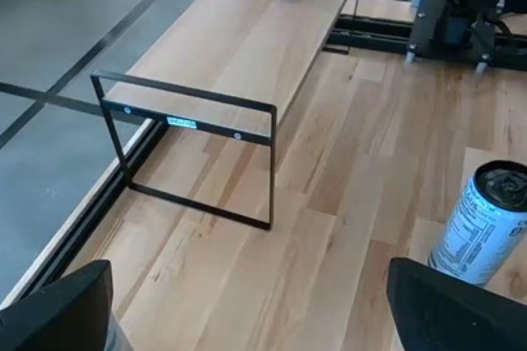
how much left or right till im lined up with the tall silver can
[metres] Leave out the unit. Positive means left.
-0.208
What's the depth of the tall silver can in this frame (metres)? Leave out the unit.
0.340
